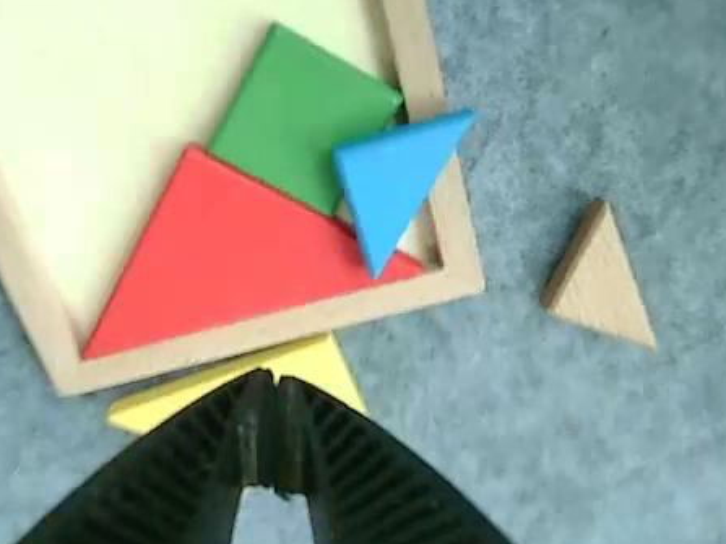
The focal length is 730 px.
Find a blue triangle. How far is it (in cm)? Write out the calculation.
Position in the image: (390, 168)
Edges: (341, 145), (426, 196)
Size in pixels = sqrt((426 - 341)^2 + (196 - 145)^2) = 99 px
Actual size: about 2.4 cm
Depth = focal length * actual size / size in pixels = 730 * 2.4 / 99 = 17.7 cm
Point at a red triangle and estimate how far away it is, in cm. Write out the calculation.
Position in the image: (228, 252)
Edges: (212, 156), (253, 316)
Size in pixels = sqrt((253 - 212)^2 + (316 - 156)^2) = 165 px
Actual size: about 4.4 cm
Depth = focal length * actual size / size in pixels = 730 * 4.4 / 165 = 19.5 cm
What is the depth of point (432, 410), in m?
0.21
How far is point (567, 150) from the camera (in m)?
0.19
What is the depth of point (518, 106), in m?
0.18
